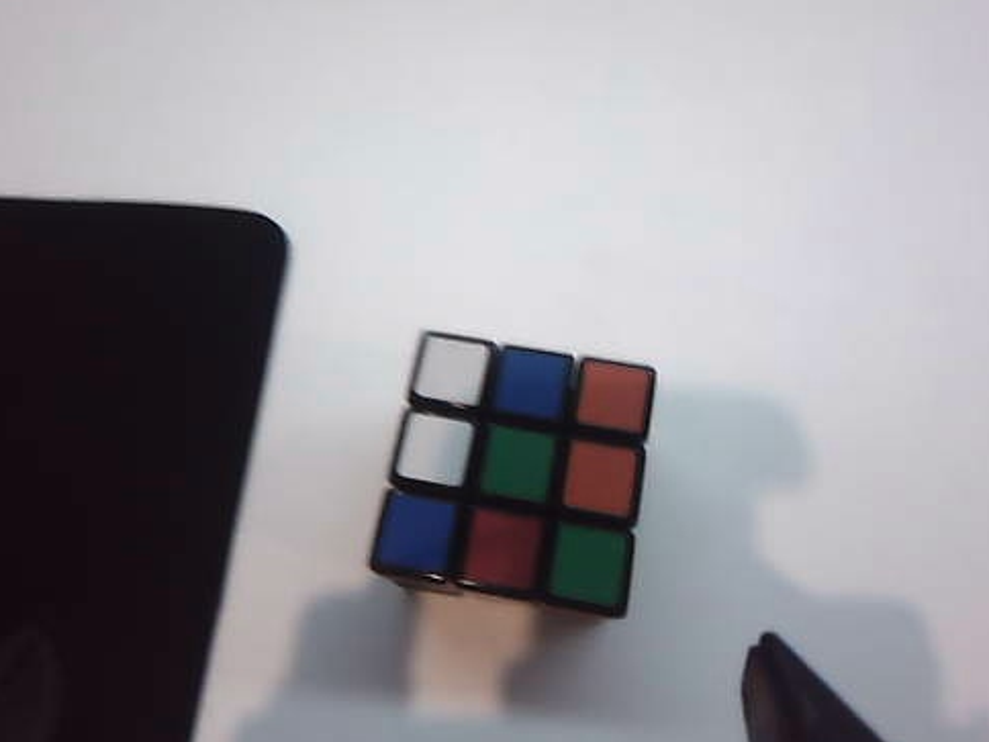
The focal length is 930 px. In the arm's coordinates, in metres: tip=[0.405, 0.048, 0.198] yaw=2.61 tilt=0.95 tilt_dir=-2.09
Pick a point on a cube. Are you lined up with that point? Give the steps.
Cube: pixel (517, 475)
Going straight down, the gripper lands at: (473, 687)
Gap right in the image ≈ 0.011 m
Gap up in the image ≈ 0.042 m
Image right, in the arm's axes = (cos(yaw), sin(yaw)) = (cos(2.61), sin(2.61)) = (-0.862, 0.507)
Image up, in the arm's axes = (-sin(yaw), cos(yaw)) = (-0.507, -0.862)
Move = gap right × image right + gap up × image up = 0.011 × (-0.862, 0.507) + 0.042 × (-0.507, -0.862) = (-0.031, -0.031) m
Goal = tip + move = (0.405, 0.048) + (-0.031, -0.031) = (0.374, 0.017) m
Distance to move = √((-0.031)² + (-0.031)²) = 0.044 m
Lined up (within 0.02 m)? 0.044 ≥ 0.02, so no
